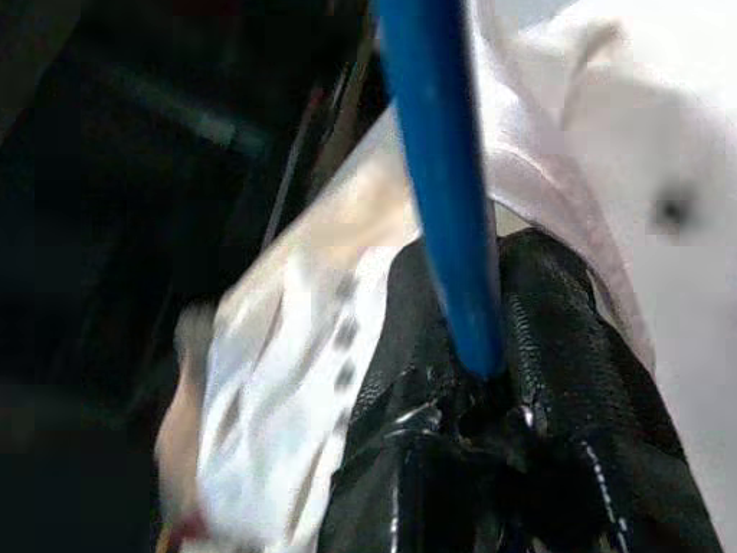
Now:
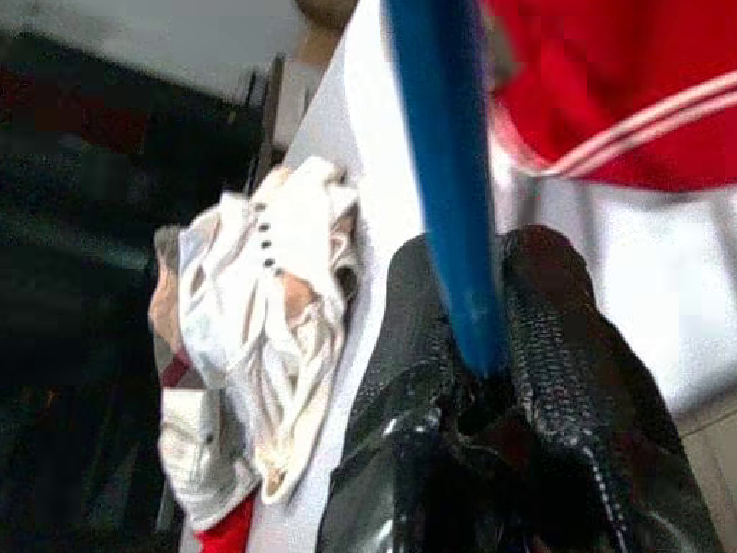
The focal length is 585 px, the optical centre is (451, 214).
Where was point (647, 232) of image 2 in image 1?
out of view
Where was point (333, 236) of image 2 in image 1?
hidden
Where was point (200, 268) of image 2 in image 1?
[234, 395]
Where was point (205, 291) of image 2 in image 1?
[235, 439]
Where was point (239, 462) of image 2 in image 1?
out of view
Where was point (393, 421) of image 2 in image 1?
on the gripper
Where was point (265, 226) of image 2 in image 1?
[349, 331]
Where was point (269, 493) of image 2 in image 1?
out of view
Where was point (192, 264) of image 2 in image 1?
[222, 385]
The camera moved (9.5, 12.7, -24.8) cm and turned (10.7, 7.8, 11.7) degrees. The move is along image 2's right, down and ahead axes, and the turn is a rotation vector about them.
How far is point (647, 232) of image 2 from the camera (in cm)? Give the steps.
In image 1: out of view, so can't triangulate
Estimated depth ≈ 21.9 cm
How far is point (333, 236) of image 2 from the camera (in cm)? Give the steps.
In image 1: hidden, so can't triangulate
Estimated depth ≈ 53.3 cm
